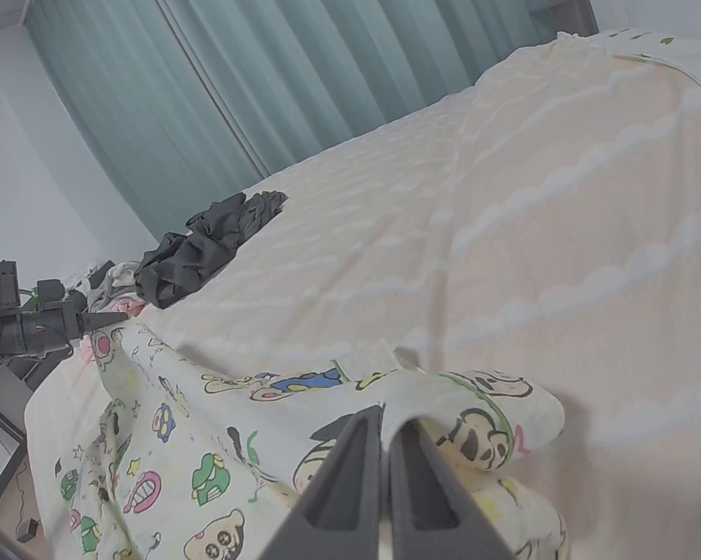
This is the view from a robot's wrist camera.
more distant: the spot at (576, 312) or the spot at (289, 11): The spot at (289, 11)
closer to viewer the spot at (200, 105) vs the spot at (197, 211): The spot at (200, 105)
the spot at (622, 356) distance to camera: 11.9 centimetres
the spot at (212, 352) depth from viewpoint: 40.5 centimetres
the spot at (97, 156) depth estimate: 220.3 centimetres
